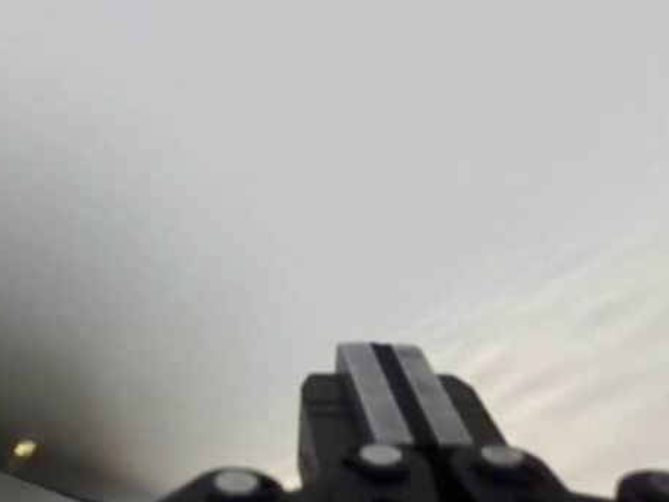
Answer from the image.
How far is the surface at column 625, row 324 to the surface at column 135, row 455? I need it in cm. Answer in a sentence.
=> The distance separating the surface at column 625, row 324 and the surface at column 135, row 455 is roughly 18.9 centimeters.
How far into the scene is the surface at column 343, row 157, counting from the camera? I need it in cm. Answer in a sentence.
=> The camera sees the surface at column 343, row 157 at a depth of 31.3 centimeters.
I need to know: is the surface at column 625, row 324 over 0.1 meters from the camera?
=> Yes
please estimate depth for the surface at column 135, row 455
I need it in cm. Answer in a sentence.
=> From the viewpoint of this photo, the surface at column 135, row 455 is 39.6 centimeters away.
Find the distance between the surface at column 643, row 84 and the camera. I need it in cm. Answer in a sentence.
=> The surface at column 643, row 84 has a depth from the camera of 30.1 centimeters.
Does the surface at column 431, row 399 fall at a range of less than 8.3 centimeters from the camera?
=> No
